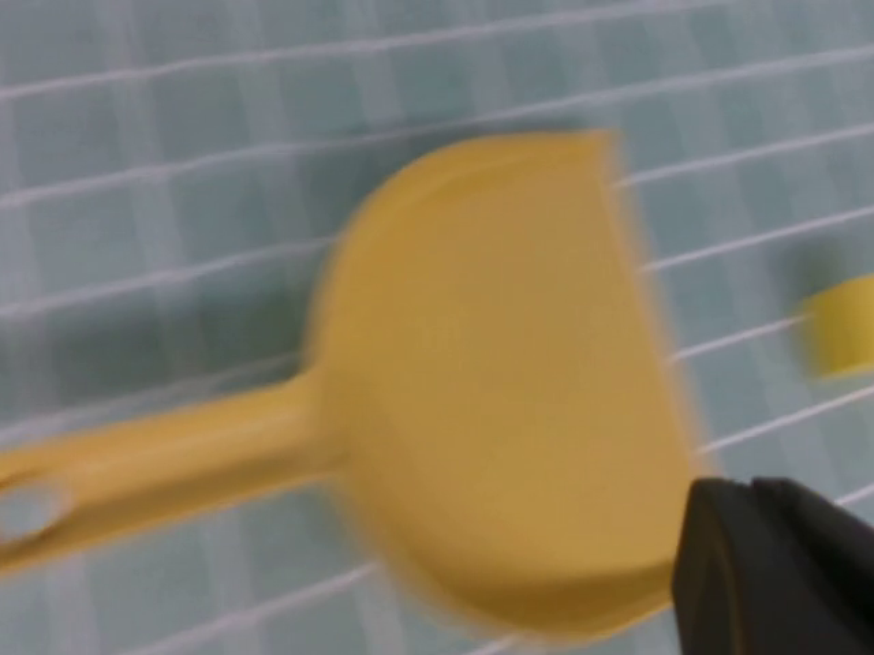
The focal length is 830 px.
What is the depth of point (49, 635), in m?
0.262
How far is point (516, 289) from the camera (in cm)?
34.3
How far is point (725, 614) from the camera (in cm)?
8.8
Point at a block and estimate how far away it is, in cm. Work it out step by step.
Location: (840, 326)
Opposite edges: (832, 287), (832, 375)
Size in pixels = 375 - 287 = 88 px
Physical size ≈ 3.8 cm
Depth = focal length · physical size / size in pixels = 830 · 3.8 / 88 = 35.8 cm
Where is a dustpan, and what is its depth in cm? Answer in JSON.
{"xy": [505, 384], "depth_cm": 33.1}
